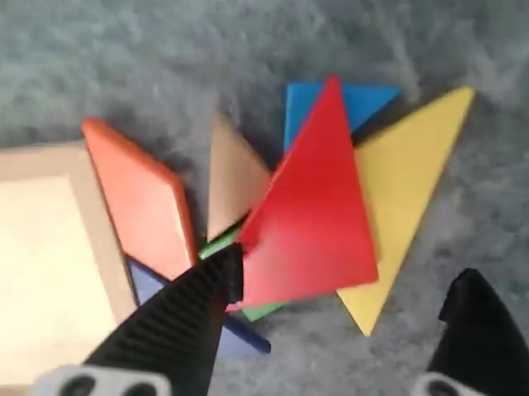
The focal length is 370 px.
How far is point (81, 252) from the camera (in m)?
0.15
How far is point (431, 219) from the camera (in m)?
0.14
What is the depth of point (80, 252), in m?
0.15
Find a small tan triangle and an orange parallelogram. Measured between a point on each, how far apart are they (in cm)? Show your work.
Small tan triangle: at (231, 170), depth ≈ 13.0 cm
Orange parallelogram: at (140, 198), depth ≈ 13.4 cm
Difference across the image ≈ 3.4 cm
Depth difference = 13.4 - 13.0 = 0.4 cm
Distance = √(difference across the image² + depth difference²) = √(3.4² + 0.4²) = 3.4 cm
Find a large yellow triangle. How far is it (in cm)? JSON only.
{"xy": [405, 181], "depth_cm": 12.2}
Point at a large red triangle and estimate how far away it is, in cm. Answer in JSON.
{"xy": [311, 214], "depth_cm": 12.4}
